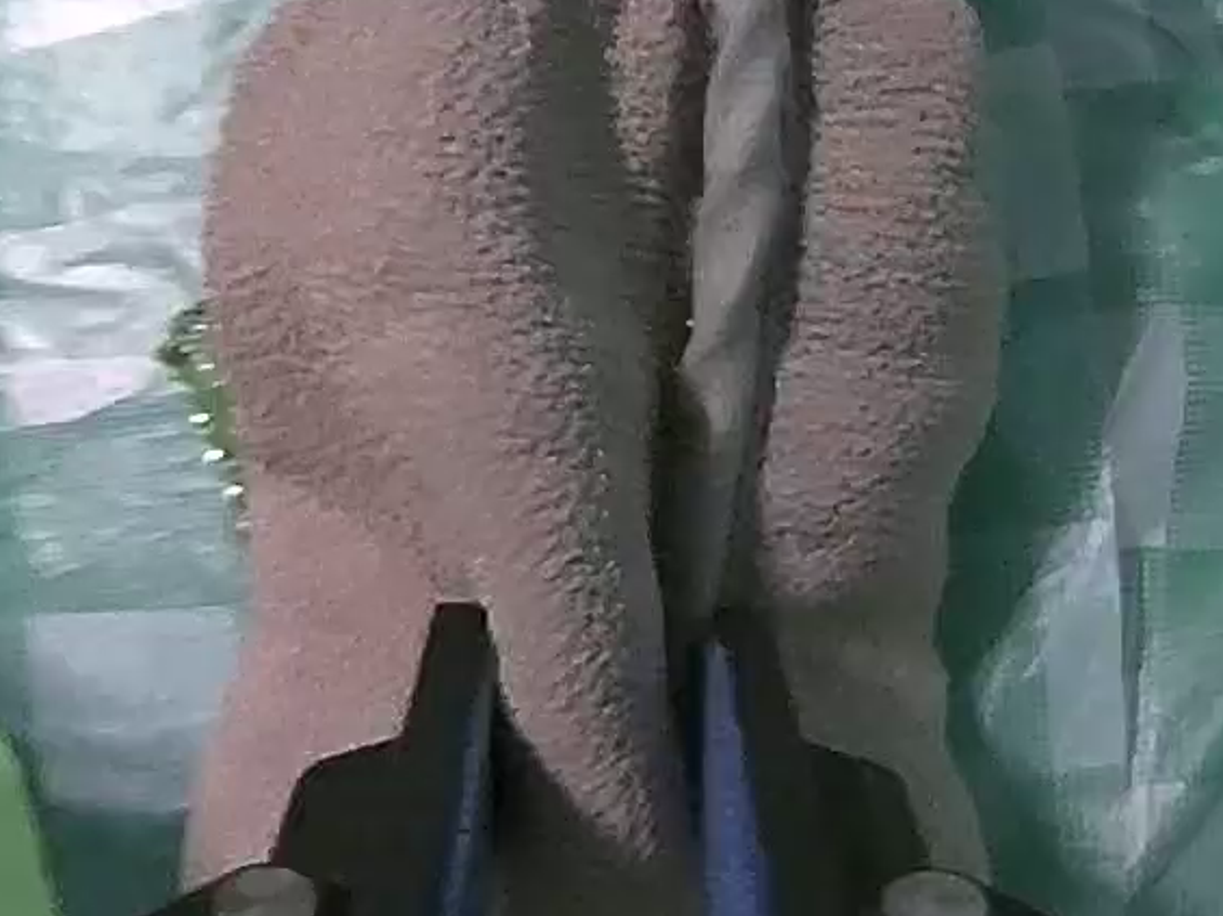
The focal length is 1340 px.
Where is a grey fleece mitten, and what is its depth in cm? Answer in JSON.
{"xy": [611, 213], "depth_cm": 11.6}
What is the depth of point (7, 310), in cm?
18.9
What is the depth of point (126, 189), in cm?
18.8
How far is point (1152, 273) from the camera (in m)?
0.15
